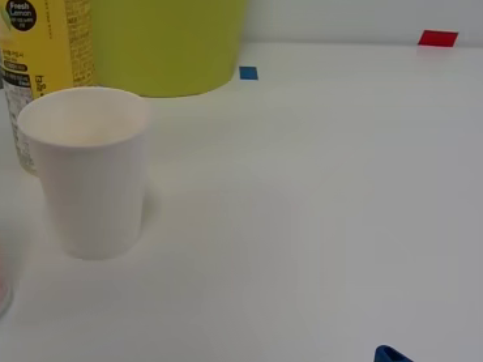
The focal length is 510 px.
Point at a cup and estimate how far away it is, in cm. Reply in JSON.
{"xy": [89, 160], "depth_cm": 25.2}
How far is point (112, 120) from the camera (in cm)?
30.1
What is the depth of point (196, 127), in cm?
44.0
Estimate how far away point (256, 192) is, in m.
0.36
